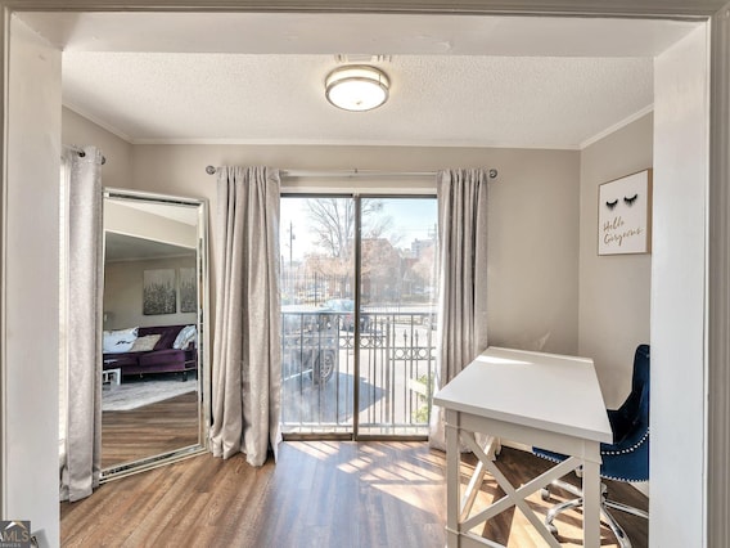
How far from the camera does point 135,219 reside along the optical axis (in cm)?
227

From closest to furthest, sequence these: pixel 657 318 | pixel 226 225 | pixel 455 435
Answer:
pixel 657 318, pixel 455 435, pixel 226 225

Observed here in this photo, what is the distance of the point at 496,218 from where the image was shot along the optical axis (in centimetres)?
262

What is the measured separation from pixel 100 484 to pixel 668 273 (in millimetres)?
2992

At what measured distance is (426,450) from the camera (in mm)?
2545

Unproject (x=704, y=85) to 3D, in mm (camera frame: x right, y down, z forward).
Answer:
(658, -365, 661)

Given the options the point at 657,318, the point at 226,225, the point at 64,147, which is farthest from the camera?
the point at 226,225

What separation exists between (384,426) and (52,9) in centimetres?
283

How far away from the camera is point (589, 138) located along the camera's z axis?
2.47m

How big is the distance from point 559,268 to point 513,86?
145 cm

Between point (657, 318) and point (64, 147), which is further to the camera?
point (64, 147)

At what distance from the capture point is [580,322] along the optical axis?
260cm

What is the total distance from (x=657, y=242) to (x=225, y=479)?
100 inches

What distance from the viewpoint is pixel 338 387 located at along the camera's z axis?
9.02 feet

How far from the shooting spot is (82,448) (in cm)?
200

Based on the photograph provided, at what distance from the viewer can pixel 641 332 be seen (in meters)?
2.11

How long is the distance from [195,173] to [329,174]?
1.03 metres

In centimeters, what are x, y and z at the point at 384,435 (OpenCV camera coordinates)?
(16, 129, 268)

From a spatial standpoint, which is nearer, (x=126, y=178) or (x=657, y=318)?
(x=657, y=318)

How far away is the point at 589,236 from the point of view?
8.30 ft

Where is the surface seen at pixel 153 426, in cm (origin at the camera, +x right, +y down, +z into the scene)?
(-151, 108, 236)

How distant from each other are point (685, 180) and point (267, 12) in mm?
899
